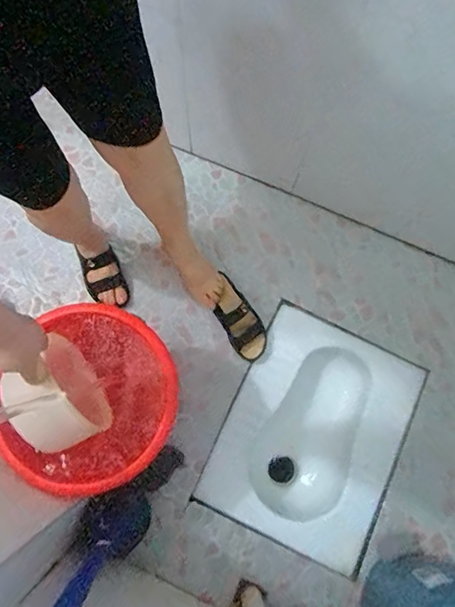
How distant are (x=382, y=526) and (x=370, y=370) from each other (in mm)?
355

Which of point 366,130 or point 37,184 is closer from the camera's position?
point 37,184

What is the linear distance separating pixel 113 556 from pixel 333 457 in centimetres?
57.9

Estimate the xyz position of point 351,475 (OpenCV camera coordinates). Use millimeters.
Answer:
(301, 415, 1080)

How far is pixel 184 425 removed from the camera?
1.05m

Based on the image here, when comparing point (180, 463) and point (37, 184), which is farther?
point (180, 463)

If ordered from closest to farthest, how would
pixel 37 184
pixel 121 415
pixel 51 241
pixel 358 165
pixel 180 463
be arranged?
pixel 37 184 < pixel 121 415 < pixel 358 165 < pixel 180 463 < pixel 51 241

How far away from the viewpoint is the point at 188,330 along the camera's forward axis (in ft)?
3.60

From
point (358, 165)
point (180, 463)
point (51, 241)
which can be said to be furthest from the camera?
point (51, 241)

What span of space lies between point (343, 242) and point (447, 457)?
576 mm

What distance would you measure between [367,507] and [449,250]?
663 mm

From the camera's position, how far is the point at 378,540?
1.03 m

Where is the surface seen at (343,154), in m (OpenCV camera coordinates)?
(0.238, -0.306, 0.894)

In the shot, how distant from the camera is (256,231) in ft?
3.84

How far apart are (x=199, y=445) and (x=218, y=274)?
0.41m

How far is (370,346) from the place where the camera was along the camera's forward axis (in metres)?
1.12

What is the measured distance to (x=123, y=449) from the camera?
2.533ft

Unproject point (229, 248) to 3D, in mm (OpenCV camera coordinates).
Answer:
(6, -147, 1161)

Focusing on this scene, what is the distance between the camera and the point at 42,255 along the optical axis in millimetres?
1125

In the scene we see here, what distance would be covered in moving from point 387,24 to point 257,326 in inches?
26.19

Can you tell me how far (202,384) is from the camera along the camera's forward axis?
108.1 centimetres

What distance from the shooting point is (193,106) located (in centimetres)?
96.6

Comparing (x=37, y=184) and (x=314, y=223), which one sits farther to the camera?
(x=314, y=223)
